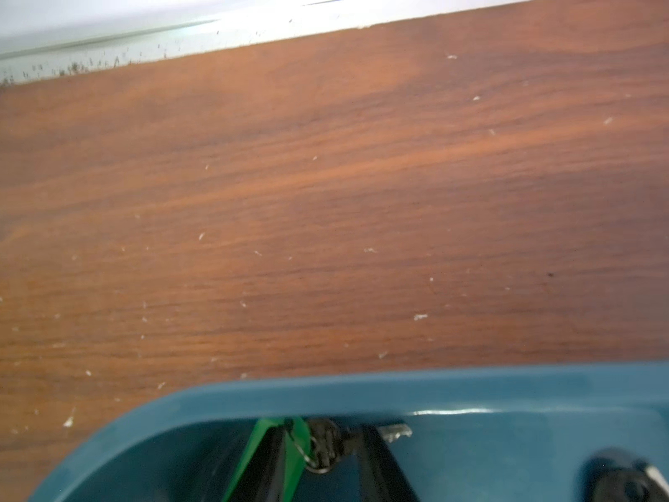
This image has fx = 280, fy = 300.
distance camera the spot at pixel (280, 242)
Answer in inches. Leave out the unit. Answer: 4.9
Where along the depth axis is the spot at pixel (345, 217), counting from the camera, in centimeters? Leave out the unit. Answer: 12.7
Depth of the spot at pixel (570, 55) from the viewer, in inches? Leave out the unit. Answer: 5.7
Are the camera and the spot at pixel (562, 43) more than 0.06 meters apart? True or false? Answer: true
